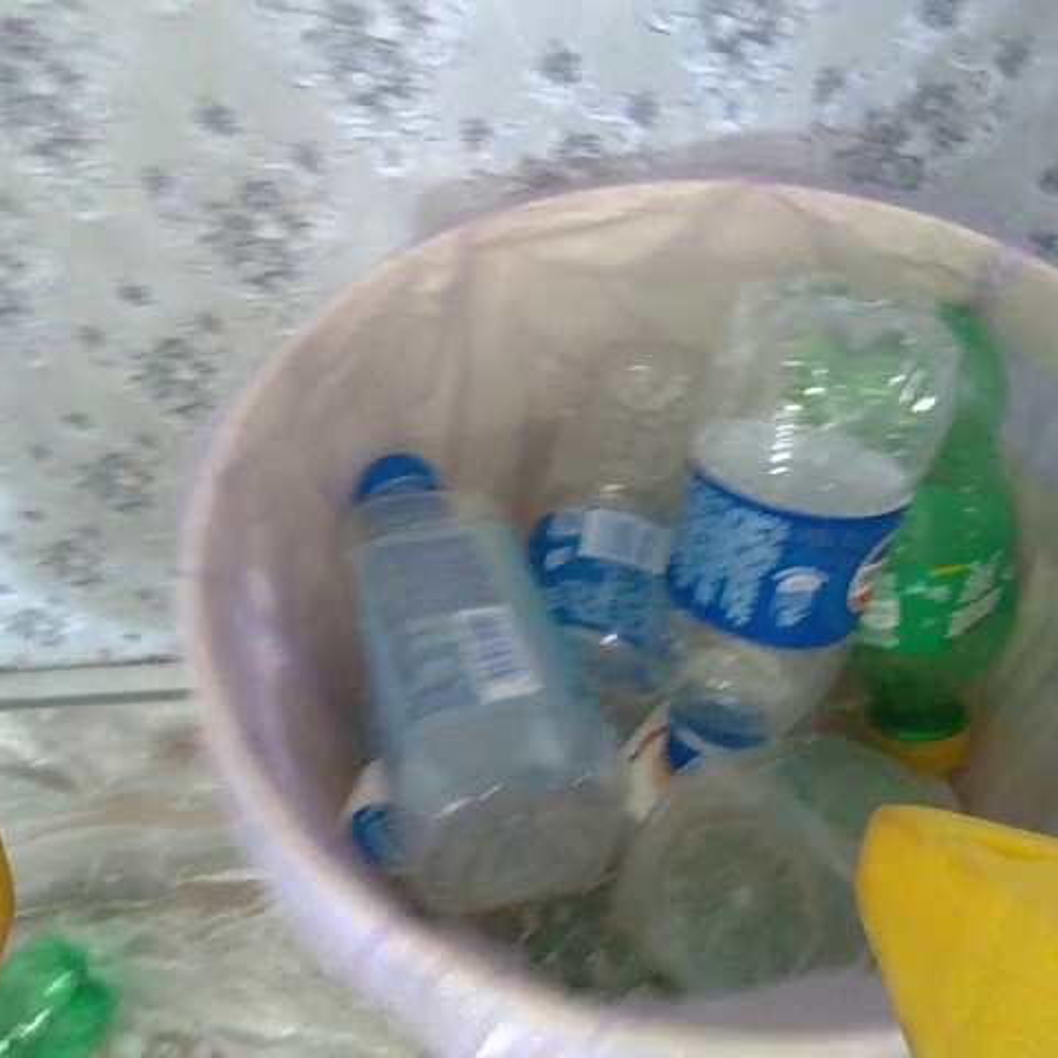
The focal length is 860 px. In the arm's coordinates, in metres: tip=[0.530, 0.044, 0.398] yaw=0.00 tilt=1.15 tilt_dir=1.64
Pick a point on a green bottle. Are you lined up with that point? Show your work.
Green bottle: at (940, 618)
Going straight down, the gripper lands at: (505, 1010)
Error right in the picture ≈ 0.135 m
Error up in the picture ≈ 0.113 m
Picture right, in the arm's axes = (cos(yaw), sin(yaw)) = (cos(0.00), sin(0.00)) = (1.000, 0.000)
Picture up, in the arm's axes = (-sin(yaw), cos(yaw)) = (0.000, 1.000)
Move = error right · picture right + error up · picture up = 0.135 · (1.000, 0.000) + 0.113 · (0.000, 1.000) = (0.135, 0.113) m
Target = tip + move = (0.530, 0.044) + (0.135, 0.113) = (0.665, 0.157) m
Distance to move = √(0.135² + 0.113²) = 0.176 m
Lined up (within 0.02 m)? 0.176 ≥ 0.02, so no
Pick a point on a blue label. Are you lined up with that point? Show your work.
Blue label: at (772, 574)
Going straight down, the gripper lands at: (505, 1010)
Error right in the picture ≈ 0.076 m
Error up in the picture ≈ 0.103 m
Picture right, in the arm's axes = (cos(yaw), sin(yaw)) = (cos(0.00), sin(0.00)) = (1.000, 0.000)
Picture up, in the arm's axes = (-sin(yaw), cos(yaw)) = (0.000, 1.000)
Move = error right · picture right + error up · picture up = 0.076 · (1.000, 0.000) + 0.103 · (0.000, 1.000) = (0.076, 0.103) m
Target = tip + move = (0.530, 0.044) + (0.076, 0.103) = (0.606, 0.147) m
Distance to move = √(0.076² + 0.103²) = 0.128 m
Lined up (within 0.02 m)? 0.128 ≥ 0.02, so no
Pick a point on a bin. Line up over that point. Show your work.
Bin: at (450, 353)
Going straight down, the gripper lands at: (505, 1010)
Error right in the picture ≈ -0.008 m
Error up in the picture ≈ 0.228 m
Picture right, in the arm's axes = (cos(yaw), sin(yaw)) = (cos(0.00), sin(0.00)) = (1.000, 0.000)
Picture up, in the arm's axes = (-sin(yaw), cos(yaw)) = (0.000, 1.000)
Move = error right · picture right + error up · picture up = -0.008 · (1.000, 0.000) + 0.228 · (0.000, 1.000) = (-0.008, 0.228) m
Target = tip + move = (0.530, 0.044) + (-0.008, 0.228) = (0.522, 0.272) m
Distance to move = √((-0.008)² + 0.228²) = 0.228 m
Lined up before the move (within 0.02 m)? 0.228 ≥ 0.02, so no
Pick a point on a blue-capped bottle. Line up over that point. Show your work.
Blue-capped bottle: at (494, 732)
Going straight down, the gripper lands at: (505, 1010)
Error right in the picture ≈ -0.001 m
Error up in the picture ≈ 0.066 m
Picture right, in the arm's axes = (cos(yaw), sin(yaw)) = (cos(0.00), sin(0.00)) = (1.000, 0.000)
Picture up, in the arm's axes = (-sin(yaw), cos(yaw)) = (0.000, 1.000)
Move = error right · picture right + error up · picture up = -0.001 · (1.000, 0.000) + 0.066 · (0.000, 1.000) = (-0.001, 0.066) m
Target = tip + move = (0.530, 0.044) + (-0.001, 0.066) = (0.529, 0.110) m
Distance to move = √((-0.001)² + 0.066²) = 0.066 m
Lined up before the move (within 0.02 m)? 0.066 ≥ 0.02, so no
